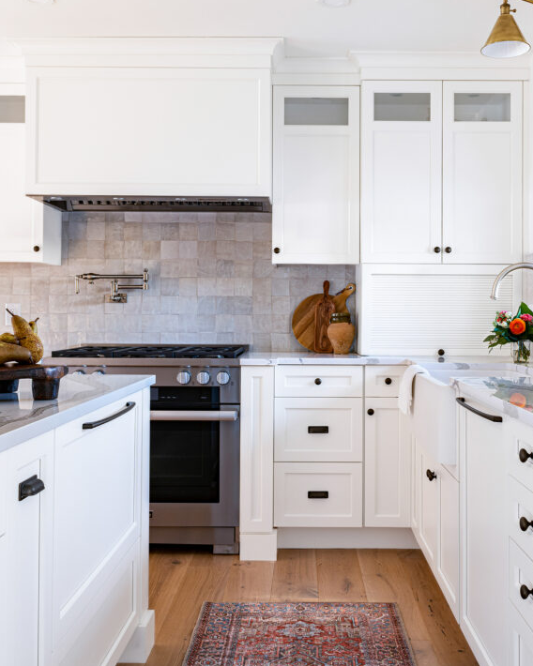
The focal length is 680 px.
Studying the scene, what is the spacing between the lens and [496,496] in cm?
169

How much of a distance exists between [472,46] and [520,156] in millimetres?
567

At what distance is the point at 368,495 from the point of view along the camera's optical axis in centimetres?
318

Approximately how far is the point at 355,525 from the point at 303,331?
3.65 feet

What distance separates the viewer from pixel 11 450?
117cm

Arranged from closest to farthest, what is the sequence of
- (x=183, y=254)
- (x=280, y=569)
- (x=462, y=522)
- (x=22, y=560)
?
(x=22, y=560), (x=462, y=522), (x=280, y=569), (x=183, y=254)

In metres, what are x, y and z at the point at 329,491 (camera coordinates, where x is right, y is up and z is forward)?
(0.30, -0.76, 3.19)

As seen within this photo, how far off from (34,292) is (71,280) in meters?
0.23

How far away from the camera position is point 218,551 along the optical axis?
10.4 ft

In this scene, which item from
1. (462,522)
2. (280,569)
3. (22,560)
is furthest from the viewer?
(280,569)

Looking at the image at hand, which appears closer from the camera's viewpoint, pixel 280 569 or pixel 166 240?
pixel 280 569

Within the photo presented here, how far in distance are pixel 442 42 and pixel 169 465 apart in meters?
2.38

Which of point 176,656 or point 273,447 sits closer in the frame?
point 176,656

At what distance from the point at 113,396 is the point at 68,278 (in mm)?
2339

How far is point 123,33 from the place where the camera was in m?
3.24

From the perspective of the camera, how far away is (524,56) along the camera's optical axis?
10.9ft

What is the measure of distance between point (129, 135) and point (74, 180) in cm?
34

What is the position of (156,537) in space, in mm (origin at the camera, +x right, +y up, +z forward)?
(-530, -982, 3206)

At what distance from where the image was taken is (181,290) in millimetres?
3868

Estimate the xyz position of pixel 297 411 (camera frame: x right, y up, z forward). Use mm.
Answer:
(150, -374, 3188)

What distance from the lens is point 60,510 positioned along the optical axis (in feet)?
4.56

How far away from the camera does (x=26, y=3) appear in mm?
2957

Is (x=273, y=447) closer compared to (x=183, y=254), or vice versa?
(x=273, y=447)
